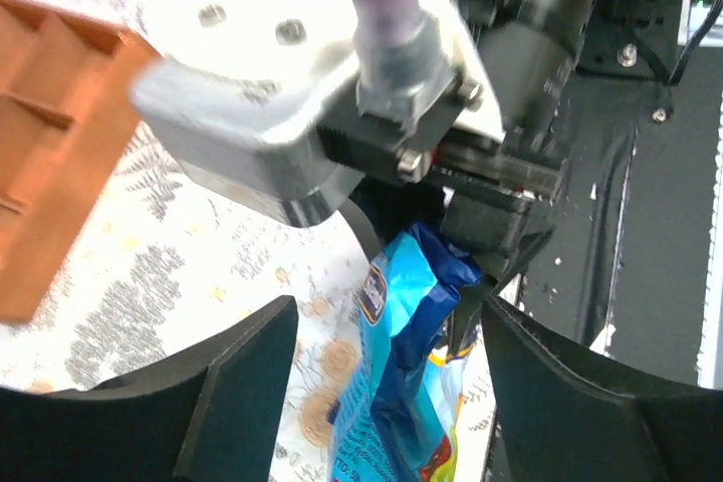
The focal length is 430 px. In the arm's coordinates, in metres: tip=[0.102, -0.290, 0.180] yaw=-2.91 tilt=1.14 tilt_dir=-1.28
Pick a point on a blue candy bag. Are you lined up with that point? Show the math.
Blue candy bag: at (418, 296)
Where the gripper would land if lowered straight down: (428, 332)
Offset right in the image ≈ 0.011 m (as if seen from straight overhead; perspective puts the point's pixel left of the landing spot)
Offset up in the image ≈ -0.002 m
Image right, in the arm's axes = (cos(yaw), sin(yaw)) = (cos(-2.91), sin(-2.91)) = (-0.973, -0.230)
Image up, in the arm's axes = (-sin(yaw), cos(yaw)) = (0.230, -0.973)
Move = offset right * image right + offset up * image up = 0.011 * (-0.973, -0.230) + (-0.002) * (0.230, -0.973) = (-0.011, -0.001) m
Target = tip + move = (0.102, -0.290) + (-0.011, -0.001) = (0.091, -0.291) m
Length of the move = sqrt((-0.011)^2 + (-0.001)^2) = 0.011 m
Lined up (within 0.02 m)? 0.011 < 0.02, so yes
